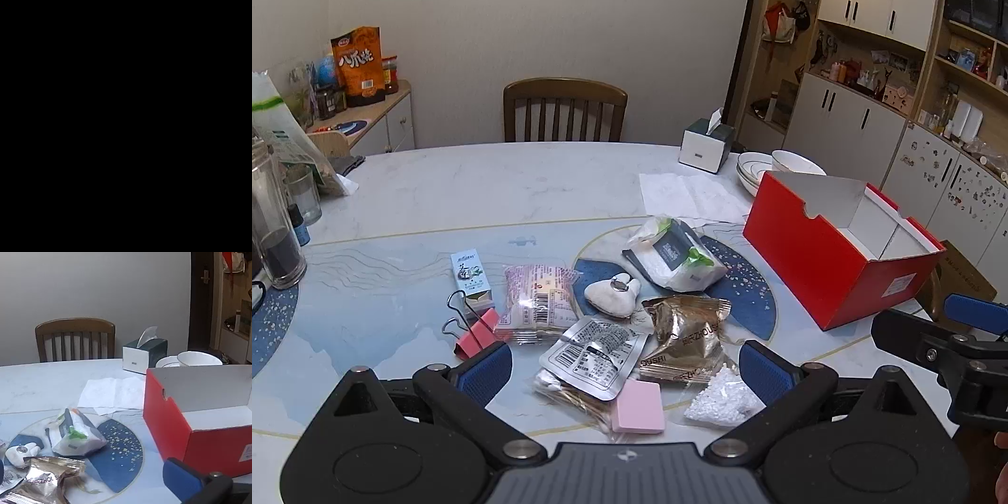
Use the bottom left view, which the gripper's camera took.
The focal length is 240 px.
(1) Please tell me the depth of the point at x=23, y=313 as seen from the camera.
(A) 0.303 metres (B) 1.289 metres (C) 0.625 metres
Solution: (B) 1.289 metres
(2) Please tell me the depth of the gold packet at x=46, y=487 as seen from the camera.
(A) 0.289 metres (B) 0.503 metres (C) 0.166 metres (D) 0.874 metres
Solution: (A) 0.289 metres
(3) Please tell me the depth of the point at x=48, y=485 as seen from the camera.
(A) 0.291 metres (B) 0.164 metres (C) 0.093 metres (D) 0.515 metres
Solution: (A) 0.291 metres
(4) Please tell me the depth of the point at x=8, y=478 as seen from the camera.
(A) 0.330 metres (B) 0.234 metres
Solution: (A) 0.330 metres
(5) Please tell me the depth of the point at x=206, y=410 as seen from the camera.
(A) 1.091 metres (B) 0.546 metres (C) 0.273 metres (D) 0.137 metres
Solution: (B) 0.546 metres
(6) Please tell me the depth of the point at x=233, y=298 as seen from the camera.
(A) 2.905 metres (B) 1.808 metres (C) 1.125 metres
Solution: (A) 2.905 metres
